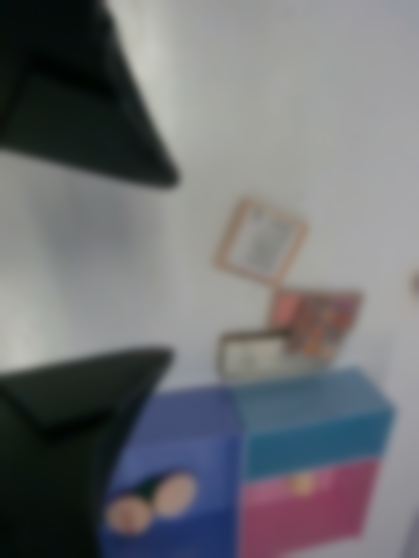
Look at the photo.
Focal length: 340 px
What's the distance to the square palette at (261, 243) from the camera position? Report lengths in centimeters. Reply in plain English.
Depth: 32.1cm.
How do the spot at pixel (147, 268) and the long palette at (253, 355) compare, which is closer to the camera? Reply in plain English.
Closer: the spot at pixel (147, 268)
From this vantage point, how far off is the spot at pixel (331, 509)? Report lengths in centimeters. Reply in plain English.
Roughly 47.7cm.
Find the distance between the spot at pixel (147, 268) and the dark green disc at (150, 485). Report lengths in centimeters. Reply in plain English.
Straight line: 28.4cm.
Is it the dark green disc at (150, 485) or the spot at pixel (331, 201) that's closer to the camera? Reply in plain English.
The spot at pixel (331, 201) sits closer.
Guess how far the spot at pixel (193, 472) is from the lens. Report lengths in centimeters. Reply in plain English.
Somewhere near 43.8cm.
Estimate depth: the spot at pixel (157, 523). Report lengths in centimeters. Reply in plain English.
Looks like 45.8cm.
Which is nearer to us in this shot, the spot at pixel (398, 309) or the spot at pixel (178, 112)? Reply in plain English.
The spot at pixel (178, 112) is closest.
